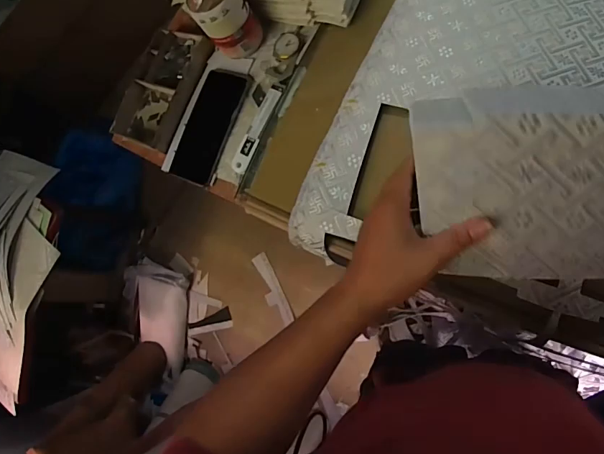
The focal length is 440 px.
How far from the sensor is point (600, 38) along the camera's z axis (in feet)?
1.397

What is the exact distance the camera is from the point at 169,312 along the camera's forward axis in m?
1.531

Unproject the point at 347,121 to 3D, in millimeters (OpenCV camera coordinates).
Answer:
(52, -127, 521)

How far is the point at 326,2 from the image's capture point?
0.511 metres

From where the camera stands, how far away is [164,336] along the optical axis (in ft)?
5.024

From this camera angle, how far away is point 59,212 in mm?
907

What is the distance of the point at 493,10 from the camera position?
0.480m

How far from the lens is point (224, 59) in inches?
24.50

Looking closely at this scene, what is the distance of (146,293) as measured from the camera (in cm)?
155.7

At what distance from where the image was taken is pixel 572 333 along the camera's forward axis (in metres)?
0.412

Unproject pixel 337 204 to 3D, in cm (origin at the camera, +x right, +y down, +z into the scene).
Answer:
(4.1, -2.6, 50.8)

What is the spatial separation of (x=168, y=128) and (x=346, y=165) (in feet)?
0.933

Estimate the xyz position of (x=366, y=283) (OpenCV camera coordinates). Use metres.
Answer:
(0.053, 0.047, 0.365)
